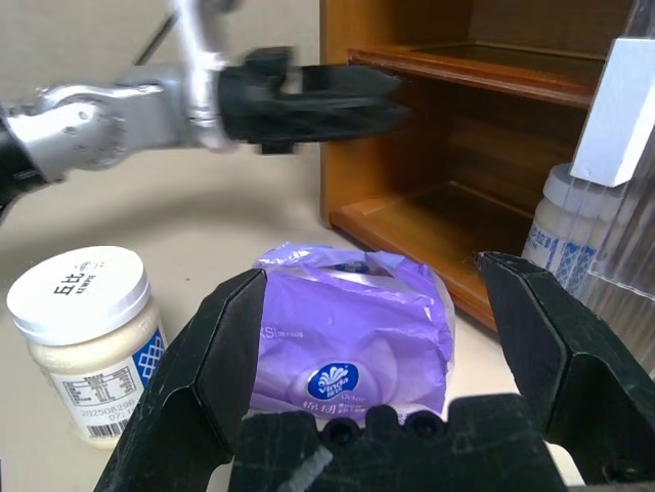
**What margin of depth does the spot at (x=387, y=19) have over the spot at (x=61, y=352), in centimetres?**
about 13.9 centimetres

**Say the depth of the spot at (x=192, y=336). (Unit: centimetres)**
about 7.7 centimetres

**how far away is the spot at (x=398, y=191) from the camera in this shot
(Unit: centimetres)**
about 39.6 centimetres

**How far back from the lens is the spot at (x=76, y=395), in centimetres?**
about 17.5 centimetres

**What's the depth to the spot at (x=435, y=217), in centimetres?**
about 36.8 centimetres

